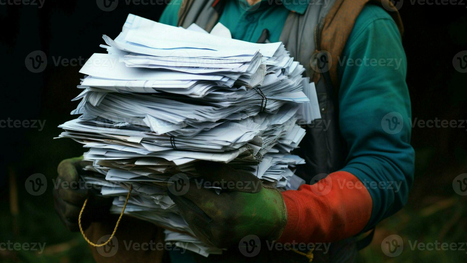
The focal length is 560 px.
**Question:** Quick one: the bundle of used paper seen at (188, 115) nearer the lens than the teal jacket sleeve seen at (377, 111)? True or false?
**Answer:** True

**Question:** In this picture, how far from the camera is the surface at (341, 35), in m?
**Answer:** Somewhere near 0.94 m.

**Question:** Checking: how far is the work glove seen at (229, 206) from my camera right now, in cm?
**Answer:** 80 cm.

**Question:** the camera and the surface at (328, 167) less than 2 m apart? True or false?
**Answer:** True

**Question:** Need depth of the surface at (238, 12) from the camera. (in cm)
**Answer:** I'd estimate 106 cm.

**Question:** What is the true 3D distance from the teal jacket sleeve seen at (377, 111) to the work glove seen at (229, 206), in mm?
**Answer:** Around 297 mm.

